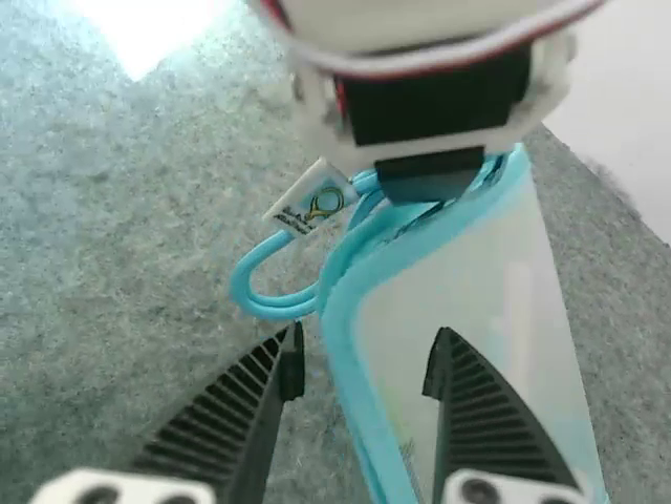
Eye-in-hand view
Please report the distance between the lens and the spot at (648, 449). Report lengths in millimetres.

294 mm.

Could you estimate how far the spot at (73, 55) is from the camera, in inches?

Somewhere near 13.8 in.

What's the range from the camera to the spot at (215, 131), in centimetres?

Depth: 35.0 cm.

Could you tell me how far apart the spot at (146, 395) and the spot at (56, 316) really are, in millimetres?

It's about 65 mm.

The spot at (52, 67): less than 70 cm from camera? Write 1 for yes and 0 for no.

1

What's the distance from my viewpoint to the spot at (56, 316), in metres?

Somewhere near 0.254 m.

